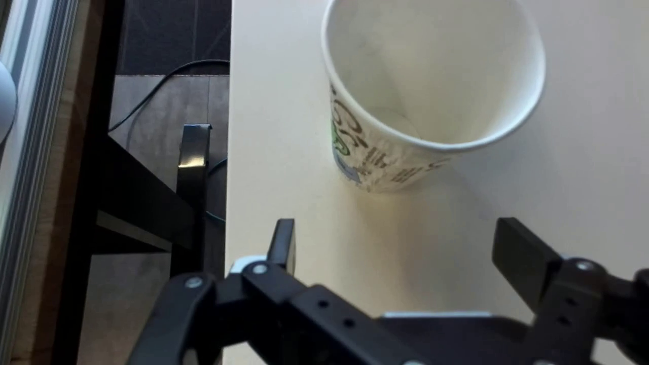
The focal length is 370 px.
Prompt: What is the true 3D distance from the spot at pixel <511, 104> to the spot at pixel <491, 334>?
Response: around 10.8cm

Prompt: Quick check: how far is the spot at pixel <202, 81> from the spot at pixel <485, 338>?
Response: around 131.0cm

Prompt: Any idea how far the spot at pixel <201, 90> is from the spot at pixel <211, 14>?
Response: around 31.5cm

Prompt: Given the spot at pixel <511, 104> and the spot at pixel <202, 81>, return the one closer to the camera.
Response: the spot at pixel <511, 104>

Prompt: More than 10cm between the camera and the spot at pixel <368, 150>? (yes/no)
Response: yes

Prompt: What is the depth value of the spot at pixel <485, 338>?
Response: around 8.5cm

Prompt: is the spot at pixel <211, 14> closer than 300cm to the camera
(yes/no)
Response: yes

